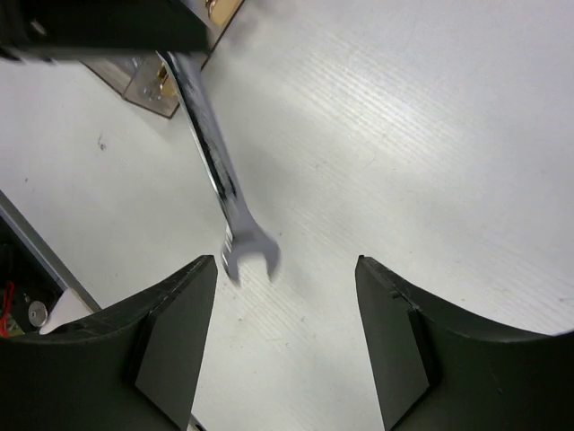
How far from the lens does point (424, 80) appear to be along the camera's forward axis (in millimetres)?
281

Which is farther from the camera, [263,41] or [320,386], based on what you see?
[263,41]

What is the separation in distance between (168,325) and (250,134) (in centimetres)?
26.0

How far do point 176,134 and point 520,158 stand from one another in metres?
0.305

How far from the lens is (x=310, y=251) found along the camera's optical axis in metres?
0.306

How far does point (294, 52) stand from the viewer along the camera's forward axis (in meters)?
0.321

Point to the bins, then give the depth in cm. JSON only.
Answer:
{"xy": [148, 83], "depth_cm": 31.1}

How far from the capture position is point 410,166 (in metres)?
0.282

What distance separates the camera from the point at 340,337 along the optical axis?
29.4cm

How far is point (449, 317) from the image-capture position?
80 mm

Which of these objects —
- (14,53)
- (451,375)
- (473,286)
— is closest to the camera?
(451,375)

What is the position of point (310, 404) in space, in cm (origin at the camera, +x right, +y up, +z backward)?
(2.3, -16.2, -29.9)

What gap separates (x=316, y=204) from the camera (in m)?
0.307

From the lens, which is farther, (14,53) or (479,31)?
(479,31)

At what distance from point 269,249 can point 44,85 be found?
0.359 meters

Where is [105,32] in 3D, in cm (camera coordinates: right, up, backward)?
(-7.7, 7.8, -15.1)

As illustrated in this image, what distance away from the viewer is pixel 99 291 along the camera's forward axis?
15.15 inches

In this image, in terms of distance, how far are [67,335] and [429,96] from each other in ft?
0.948
